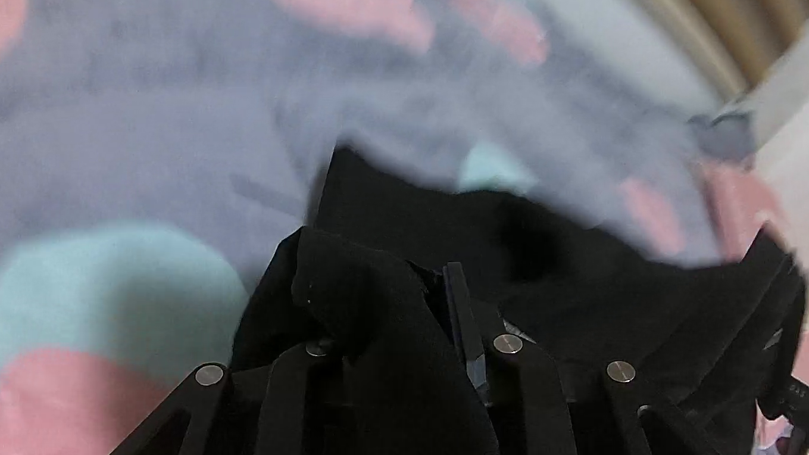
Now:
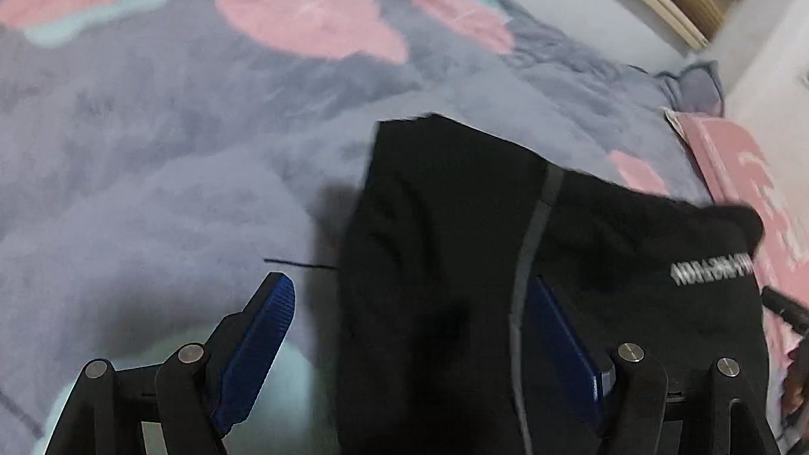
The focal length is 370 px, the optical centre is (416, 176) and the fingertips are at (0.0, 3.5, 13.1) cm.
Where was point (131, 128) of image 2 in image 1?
[150, 52]
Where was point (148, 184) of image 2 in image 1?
[149, 99]
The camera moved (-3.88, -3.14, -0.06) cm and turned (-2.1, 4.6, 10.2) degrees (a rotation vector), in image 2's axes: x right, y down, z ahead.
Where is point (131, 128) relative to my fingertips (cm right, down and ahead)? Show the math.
Match in image 1: (150, 52)
Lens distortion: too large to triangulate
Estimated depth ~ 20.3 cm
Right of the camera ~ -20.3 cm
Down from the camera ~ -3.4 cm
From the fingertips = (right, down, depth) - fingertips = (-20.3, -3.4, 20.3) - (0.0, 3.5, 13.1) = (-20.3, -6.9, 7.2) cm
Between the fingers? no
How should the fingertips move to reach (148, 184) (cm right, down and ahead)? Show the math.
Match in image 1: (149, 99)
Lens distortion: too large to triangulate
Estimated depth ~ 18.7 cm
Right of the camera ~ -16.8 cm
Down from the camera ~ 0.5 cm
From the fingertips = (right, down, depth) - fingertips = (-16.8, 0.5, 18.7) - (0.0, 3.5, 13.1) = (-16.8, -3.0, 5.6) cm
Between the fingers? no
